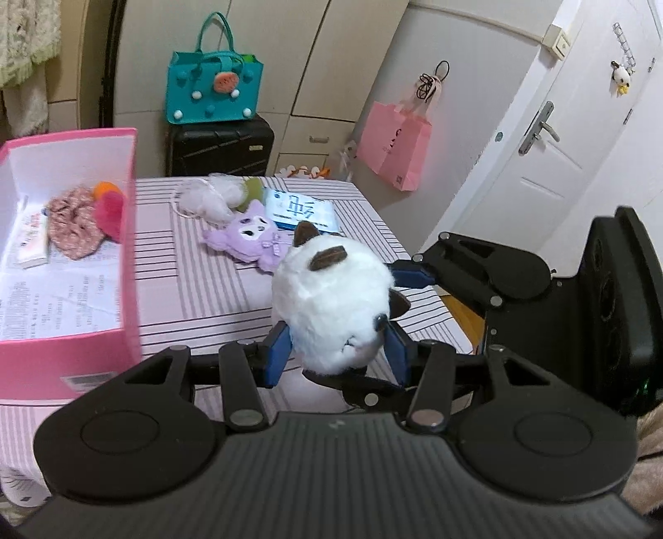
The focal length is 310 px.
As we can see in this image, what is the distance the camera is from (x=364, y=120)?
132.1 cm

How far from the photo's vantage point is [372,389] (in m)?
0.149

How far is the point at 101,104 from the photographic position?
89.2 cm

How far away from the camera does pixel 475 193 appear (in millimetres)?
982

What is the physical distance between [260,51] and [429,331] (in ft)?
3.445

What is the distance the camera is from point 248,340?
11.67 inches

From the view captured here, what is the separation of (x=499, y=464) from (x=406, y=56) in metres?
1.374

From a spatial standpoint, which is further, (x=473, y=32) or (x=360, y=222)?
(x=473, y=32)

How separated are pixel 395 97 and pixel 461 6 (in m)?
0.497

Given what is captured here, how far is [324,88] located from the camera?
3.768 feet

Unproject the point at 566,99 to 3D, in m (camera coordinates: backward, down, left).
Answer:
(-0.754, -0.550, -0.816)

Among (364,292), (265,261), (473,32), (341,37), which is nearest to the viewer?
(364,292)

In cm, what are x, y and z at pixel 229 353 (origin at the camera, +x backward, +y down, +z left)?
(-9.7, 3.3, 3.5)

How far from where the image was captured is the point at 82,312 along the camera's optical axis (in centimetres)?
23.3

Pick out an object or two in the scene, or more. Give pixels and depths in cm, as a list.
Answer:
- teal bag (214, 89): 78.1 cm
- blue-white tissue pack (303, 210): 46.3 cm
- white bath puff (207, 199): 37.0 cm
- pink pompom (110, 207): 28.9 cm
- black suitcase (220, 145): 88.6 cm
- purple plush (253, 236): 35.6 cm

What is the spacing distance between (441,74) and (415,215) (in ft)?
1.803

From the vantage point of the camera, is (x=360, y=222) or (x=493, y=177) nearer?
(x=360, y=222)

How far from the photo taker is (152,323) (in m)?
0.268
